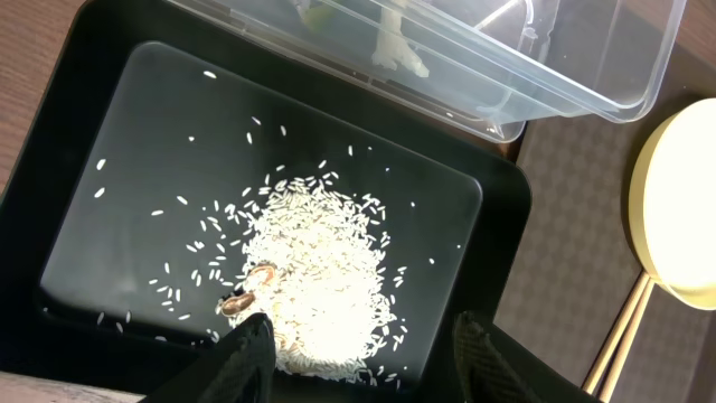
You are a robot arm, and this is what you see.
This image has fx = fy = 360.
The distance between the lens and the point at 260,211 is 9in.
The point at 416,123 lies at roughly 9in from the camera.
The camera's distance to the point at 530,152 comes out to 11in.
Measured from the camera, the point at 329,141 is 9in away.
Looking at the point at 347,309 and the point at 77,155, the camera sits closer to the point at 77,155.
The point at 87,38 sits 7in from the camera.
